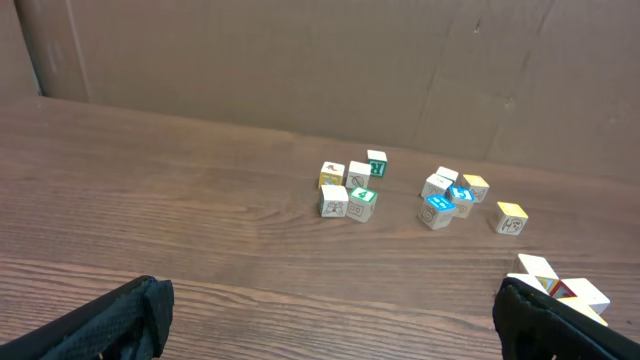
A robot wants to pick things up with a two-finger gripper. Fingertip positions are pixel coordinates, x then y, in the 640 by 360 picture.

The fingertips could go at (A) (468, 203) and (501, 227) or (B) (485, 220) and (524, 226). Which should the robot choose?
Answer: B

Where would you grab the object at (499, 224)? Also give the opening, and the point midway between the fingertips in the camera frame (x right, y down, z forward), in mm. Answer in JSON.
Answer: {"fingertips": [[481, 221], [531, 229]], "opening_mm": 66, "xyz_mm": [246, 60, 429]}

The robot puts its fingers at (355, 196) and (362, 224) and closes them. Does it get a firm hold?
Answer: Yes

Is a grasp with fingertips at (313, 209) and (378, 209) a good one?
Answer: Yes

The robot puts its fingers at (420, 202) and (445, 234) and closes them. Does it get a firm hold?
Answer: Yes

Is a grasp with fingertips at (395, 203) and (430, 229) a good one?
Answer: No

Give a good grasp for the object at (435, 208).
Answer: [[411, 202], [461, 233]]

